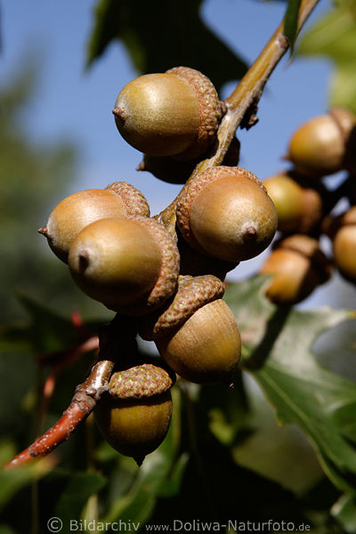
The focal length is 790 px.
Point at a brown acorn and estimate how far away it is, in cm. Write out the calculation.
Pixel: (125, 263)
Edges: (70, 249), (177, 276)
Size in the image = √((177 − 70)² + (276 − 249)²) = 110 px
Real size ≈ 1.8 cm
Depth = focal length × real size ÷ size in the image = 790 × 1.8 ÷ 110 = 12.9 cm
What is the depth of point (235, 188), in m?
0.135
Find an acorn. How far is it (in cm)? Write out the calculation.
Pixel: (169, 113)
Edges: (113, 113), (223, 112)
Size in the image = √((223 − 113)² + (113 − 112)²) = 110 px
Real size ≈ 2.0 cm
Depth = focal length × real size ÷ size in the image = 790 × 2.0 ÷ 110 = 14.4 cm
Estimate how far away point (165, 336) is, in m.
0.134
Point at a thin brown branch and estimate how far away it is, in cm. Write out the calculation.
Pixel: (86, 391)
Edges: (12, 467), (134, 321)
Size in the image = √((134 − 12)² + (467 − 321)²) = 190 px
Real size ≈ 3.0 cm
Depth = focal length × real size ÷ size in the image = 790 × 3.0 ÷ 190 = 12.5 cm
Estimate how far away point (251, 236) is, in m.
0.131
